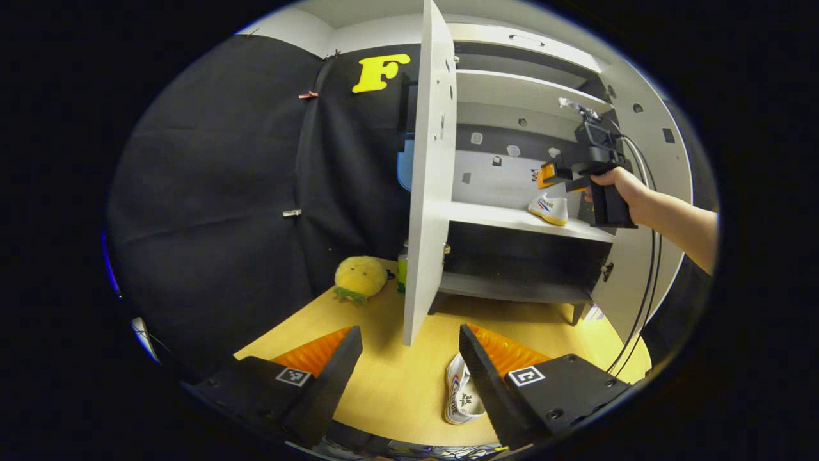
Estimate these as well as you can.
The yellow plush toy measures 15.3cm across.
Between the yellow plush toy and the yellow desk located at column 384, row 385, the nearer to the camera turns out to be the yellow desk.
